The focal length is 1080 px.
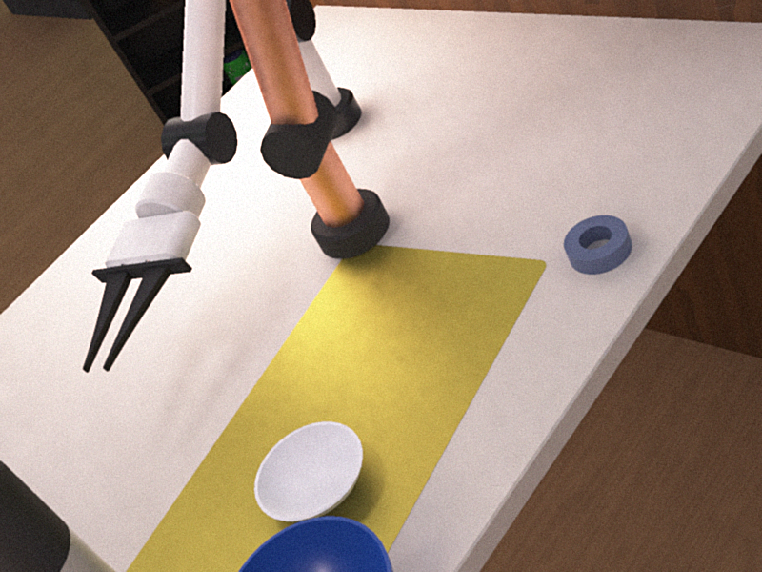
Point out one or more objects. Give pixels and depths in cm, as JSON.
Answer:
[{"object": "bowl", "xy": [309, 472], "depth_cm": 99.4}]

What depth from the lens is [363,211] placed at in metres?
1.196

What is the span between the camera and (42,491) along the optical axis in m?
1.134

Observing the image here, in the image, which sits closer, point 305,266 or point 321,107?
point 321,107

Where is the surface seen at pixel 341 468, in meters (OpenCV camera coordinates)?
(-0.036, 0.165, 0.981)

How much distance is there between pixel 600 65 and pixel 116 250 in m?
0.597

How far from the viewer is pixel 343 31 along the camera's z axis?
160.1 cm

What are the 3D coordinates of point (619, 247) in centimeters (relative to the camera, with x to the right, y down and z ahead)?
(22.4, -3.6, 101.9)

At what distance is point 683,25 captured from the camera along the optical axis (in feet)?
4.152

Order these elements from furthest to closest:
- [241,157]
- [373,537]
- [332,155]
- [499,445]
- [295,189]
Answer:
[241,157] > [295,189] > [332,155] > [499,445] > [373,537]

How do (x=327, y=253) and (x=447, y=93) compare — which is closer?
(x=327, y=253)

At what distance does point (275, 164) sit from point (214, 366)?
227 millimetres

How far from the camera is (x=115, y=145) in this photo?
3074 mm

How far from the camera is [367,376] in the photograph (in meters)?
1.060

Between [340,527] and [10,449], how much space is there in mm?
506

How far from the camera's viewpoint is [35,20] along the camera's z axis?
4087 mm

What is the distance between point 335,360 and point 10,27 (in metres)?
3.510

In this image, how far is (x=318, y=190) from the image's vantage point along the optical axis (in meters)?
1.159
